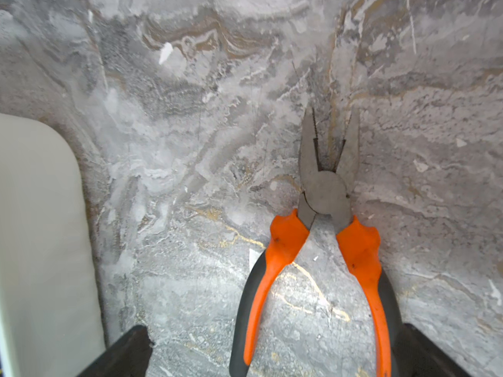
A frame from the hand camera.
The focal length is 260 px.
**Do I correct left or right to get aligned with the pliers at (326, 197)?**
right

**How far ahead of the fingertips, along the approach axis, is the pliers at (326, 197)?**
5.0 centimeters

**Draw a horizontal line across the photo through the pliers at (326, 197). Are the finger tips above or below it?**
below

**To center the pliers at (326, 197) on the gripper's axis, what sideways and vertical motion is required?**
right by 2.4 centimeters and up by 3.0 centimeters

